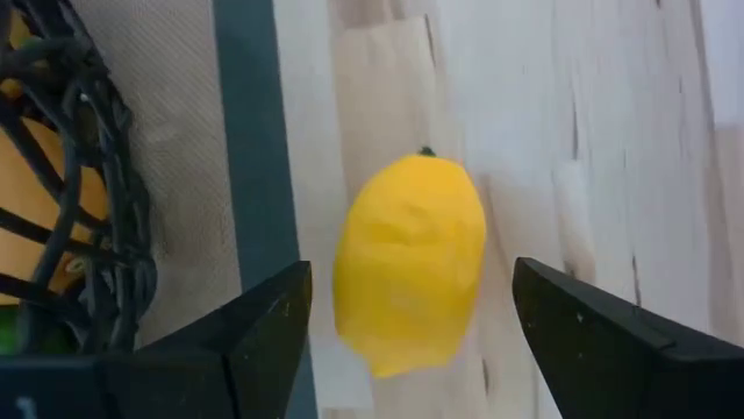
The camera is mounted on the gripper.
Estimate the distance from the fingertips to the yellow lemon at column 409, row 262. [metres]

0.008 m.

